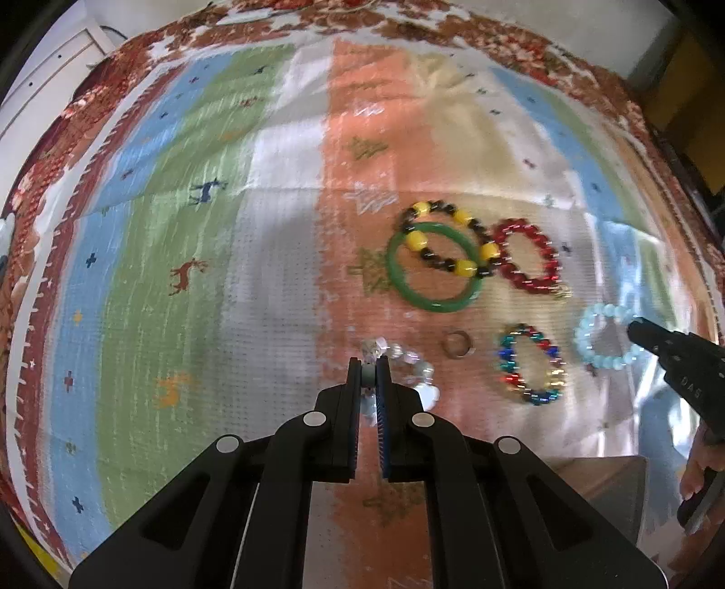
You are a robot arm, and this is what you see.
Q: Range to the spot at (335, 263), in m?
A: 0.189 metres
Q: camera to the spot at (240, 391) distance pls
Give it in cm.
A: 14.9 centimetres
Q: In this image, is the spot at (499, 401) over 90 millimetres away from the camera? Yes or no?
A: yes
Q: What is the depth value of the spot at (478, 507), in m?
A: 0.044 metres
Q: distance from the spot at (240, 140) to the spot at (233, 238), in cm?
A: 12.2 centimetres
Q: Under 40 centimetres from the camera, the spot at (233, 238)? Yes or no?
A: yes
